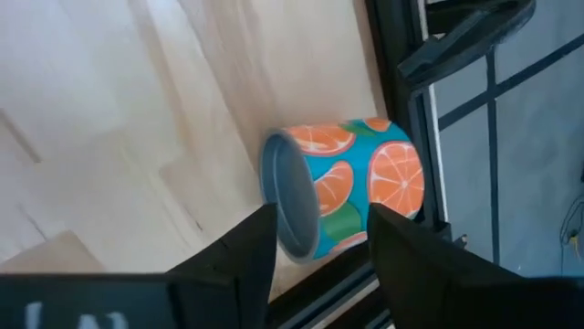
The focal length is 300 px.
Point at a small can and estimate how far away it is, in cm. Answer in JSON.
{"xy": [338, 167], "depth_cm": 10.7}
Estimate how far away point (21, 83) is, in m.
0.107
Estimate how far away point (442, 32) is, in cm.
16.9
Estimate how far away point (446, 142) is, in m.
1.563
